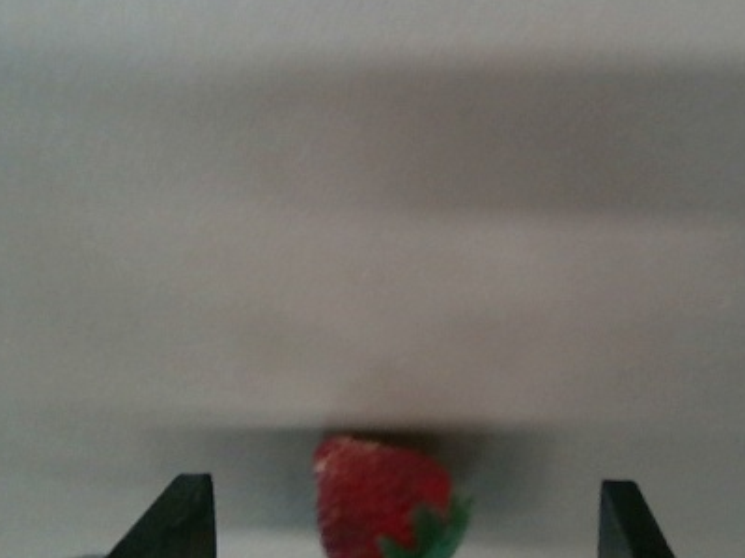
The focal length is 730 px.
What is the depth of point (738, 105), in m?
0.138
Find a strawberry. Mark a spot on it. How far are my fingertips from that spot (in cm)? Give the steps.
Where the fingertips would meet: at (412, 499), depth ≈ 16.4 cm
Strawberry: at (391, 514), depth ≈ 14.8 cm
Forward = object depth − fingertip depth = 14.8 − 16.4 = -1.6 cm
Right of the fingertips ≈ -0.3 cm
Down from the fingertips ≈ -0.3 cm
Straight-line distance = √(forward² + right² + down²) = √((-1.6)² + (-0.3)² + (-0.3)²) = 1.7 cm
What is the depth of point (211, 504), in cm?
15.0
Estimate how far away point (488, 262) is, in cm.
14.8
